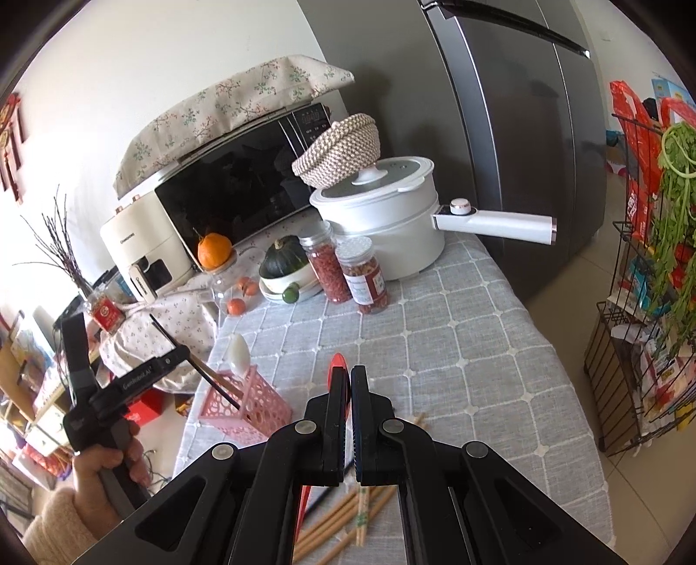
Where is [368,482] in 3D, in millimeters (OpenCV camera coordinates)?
(5, 52, 66)

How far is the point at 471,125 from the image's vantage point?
0.385 metres

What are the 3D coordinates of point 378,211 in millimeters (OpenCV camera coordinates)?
(42, -141, 383)

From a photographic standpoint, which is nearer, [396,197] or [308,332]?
[396,197]

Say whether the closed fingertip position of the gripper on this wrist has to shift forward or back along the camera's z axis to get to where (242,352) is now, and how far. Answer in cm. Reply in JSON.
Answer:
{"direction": "forward", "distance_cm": 16.4}

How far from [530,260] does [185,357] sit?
0.747m

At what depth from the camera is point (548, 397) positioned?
0.763 feet

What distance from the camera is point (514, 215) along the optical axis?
334 mm

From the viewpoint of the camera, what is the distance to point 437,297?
0.417 metres

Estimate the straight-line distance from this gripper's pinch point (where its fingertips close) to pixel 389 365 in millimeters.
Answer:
242

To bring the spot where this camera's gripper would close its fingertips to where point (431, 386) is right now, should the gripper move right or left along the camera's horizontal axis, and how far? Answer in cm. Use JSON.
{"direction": "right", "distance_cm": 10.0}

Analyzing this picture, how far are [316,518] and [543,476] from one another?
24.6 centimetres

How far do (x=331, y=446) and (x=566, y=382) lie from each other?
12.45 inches

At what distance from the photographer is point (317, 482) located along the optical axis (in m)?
0.066

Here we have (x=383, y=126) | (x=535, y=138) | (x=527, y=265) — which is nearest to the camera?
(x=535, y=138)

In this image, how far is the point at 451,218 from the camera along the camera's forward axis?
0.392 meters

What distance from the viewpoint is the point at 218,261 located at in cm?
50.4

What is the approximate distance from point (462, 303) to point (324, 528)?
363 mm

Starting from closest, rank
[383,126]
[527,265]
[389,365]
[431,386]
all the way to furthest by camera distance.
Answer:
[431,386], [389,365], [527,265], [383,126]

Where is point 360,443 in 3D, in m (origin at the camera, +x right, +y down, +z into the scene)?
(0.003, 0.042, 0.075)

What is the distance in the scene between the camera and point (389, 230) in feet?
1.326

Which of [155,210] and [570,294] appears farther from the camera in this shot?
[570,294]

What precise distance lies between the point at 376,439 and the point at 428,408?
0.807ft

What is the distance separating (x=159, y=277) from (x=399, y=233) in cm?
63.1

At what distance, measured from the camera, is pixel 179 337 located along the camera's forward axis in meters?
0.643

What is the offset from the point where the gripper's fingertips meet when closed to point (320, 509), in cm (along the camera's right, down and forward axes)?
(-3.4, 19.1, 10.5)
